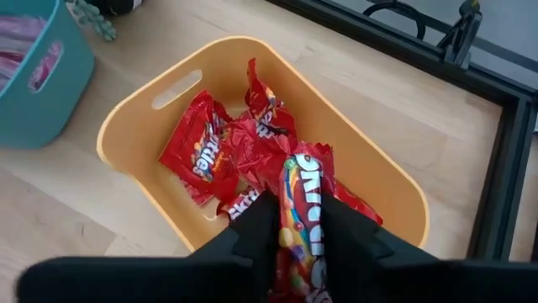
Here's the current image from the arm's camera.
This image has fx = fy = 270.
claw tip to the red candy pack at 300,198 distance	2.3 cm.
